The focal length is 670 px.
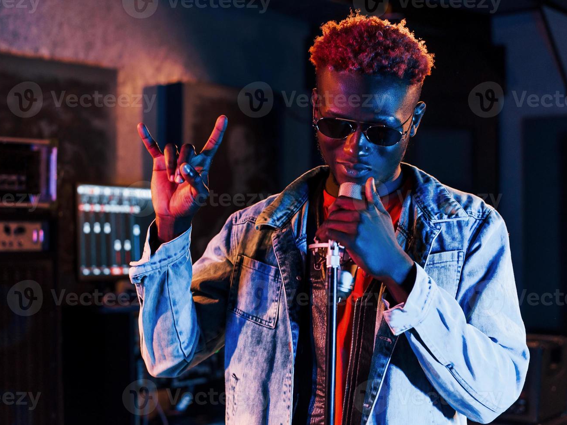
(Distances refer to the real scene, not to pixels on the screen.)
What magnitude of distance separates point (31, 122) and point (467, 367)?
3422 millimetres

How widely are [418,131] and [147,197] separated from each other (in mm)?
1943

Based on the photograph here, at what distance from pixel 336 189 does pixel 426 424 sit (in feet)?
1.94

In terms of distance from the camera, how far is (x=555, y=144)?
205 inches

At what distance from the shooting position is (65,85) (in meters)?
4.23

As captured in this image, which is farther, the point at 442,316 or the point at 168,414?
the point at 168,414

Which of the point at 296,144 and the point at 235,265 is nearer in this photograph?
the point at 235,265

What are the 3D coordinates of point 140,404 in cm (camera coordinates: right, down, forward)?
(-83, 112, 391)

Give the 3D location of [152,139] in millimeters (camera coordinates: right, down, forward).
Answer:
(-290, -160, 1485)

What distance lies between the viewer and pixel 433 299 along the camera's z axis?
4.29 ft

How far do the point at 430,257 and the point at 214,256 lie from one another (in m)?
0.56

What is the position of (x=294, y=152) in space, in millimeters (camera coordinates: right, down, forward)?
(95, -504, 5640)

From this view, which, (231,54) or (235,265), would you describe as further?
(231,54)

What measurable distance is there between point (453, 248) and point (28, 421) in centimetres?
247

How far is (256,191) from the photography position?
5184 millimetres

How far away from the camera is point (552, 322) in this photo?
5.21 m

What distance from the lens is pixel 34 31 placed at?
411 cm

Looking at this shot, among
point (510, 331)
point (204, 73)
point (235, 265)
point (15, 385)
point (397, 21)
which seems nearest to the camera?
point (510, 331)

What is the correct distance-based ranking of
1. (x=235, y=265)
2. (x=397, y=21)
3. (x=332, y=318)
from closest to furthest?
1. (x=332, y=318)
2. (x=235, y=265)
3. (x=397, y=21)

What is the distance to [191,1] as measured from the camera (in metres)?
4.90

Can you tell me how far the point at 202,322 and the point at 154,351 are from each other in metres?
0.15

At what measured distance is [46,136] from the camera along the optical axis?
414cm

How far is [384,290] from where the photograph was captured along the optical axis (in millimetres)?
1378
